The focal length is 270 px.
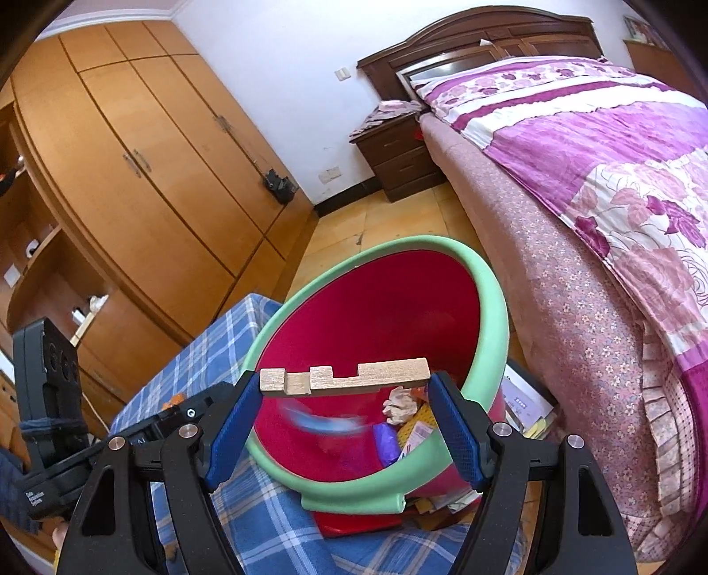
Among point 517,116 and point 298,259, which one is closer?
point 517,116

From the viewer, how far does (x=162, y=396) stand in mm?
404

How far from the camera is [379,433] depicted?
0.369 m

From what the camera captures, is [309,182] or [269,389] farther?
[309,182]

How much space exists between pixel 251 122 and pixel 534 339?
2.178m

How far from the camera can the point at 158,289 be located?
0.863 m

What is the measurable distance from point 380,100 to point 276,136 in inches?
32.62

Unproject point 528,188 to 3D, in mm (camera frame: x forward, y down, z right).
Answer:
(390, -210, 332)

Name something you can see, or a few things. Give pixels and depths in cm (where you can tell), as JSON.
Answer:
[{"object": "blue checked tablecloth", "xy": [266, 522], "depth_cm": 15.7}, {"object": "bed", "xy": [598, 199]}]

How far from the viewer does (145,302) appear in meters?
0.809

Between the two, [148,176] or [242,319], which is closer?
[242,319]

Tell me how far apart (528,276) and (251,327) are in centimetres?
42.4

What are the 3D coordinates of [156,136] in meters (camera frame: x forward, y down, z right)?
(0.909, -0.822, -0.939)

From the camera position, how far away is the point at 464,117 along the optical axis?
82.5 cm

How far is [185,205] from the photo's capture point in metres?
1.046

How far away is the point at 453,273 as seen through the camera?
222mm

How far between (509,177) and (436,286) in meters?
0.418

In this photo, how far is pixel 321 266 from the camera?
165.3 cm
